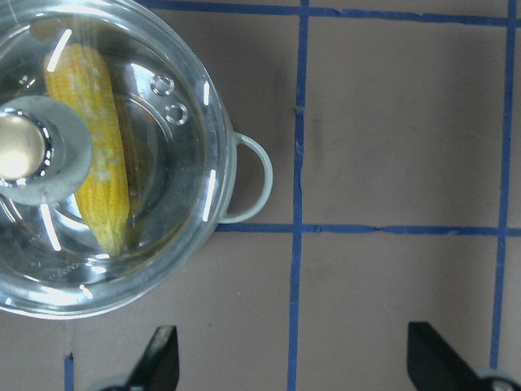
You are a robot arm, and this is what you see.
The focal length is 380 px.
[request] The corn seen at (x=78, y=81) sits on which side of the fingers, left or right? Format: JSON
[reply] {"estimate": "left"}
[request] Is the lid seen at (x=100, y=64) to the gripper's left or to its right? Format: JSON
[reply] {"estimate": "left"}
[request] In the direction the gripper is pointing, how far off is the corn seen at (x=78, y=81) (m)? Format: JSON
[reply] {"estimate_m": 0.160}
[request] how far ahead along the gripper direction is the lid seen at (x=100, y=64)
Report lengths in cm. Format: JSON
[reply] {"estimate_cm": 17.4}
